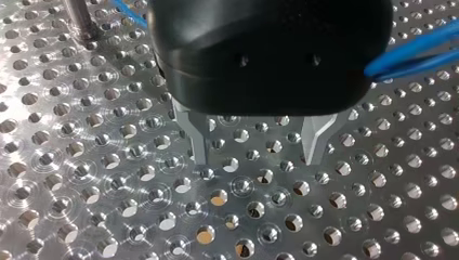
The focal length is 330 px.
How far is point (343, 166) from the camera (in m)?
0.190
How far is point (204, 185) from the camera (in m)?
0.173
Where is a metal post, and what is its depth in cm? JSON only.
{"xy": [83, 28], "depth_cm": 21.1}
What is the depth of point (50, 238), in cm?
15.3
